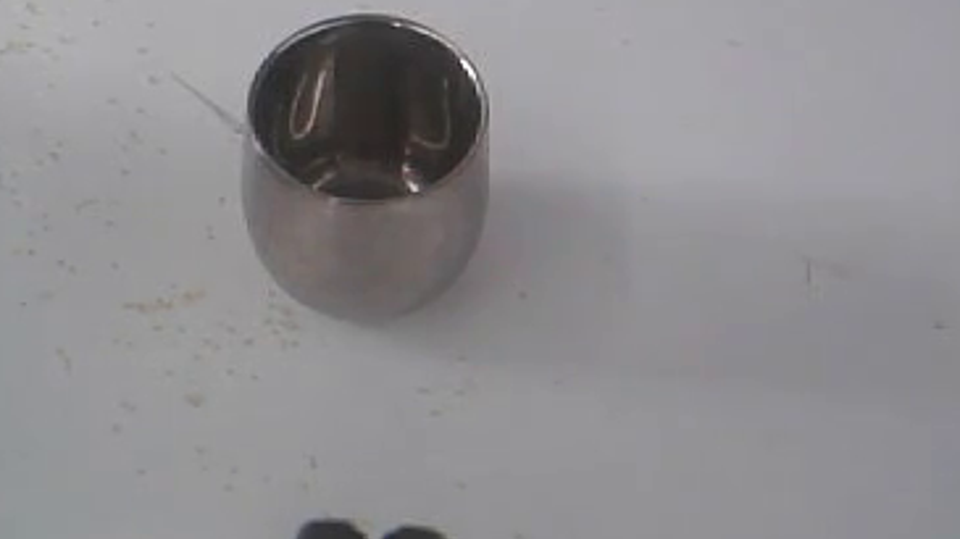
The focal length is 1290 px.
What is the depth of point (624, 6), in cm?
48.3
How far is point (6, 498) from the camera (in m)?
0.384
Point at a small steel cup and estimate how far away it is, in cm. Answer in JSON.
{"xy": [369, 106], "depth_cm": 40.1}
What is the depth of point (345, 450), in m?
0.392
